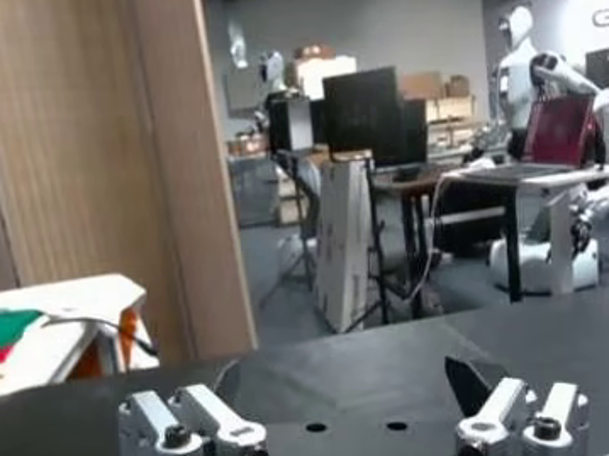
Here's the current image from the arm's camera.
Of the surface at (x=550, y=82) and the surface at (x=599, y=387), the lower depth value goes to the surface at (x=599, y=387).
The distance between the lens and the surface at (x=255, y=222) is 20ft.
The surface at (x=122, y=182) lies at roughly 6ft from the camera.
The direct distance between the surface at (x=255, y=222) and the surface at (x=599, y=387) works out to 18ft.
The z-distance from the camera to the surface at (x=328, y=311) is 10ft.
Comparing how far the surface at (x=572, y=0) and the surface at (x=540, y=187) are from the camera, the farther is the surface at (x=572, y=0).
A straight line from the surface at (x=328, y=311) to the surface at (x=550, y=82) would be 5ft long.
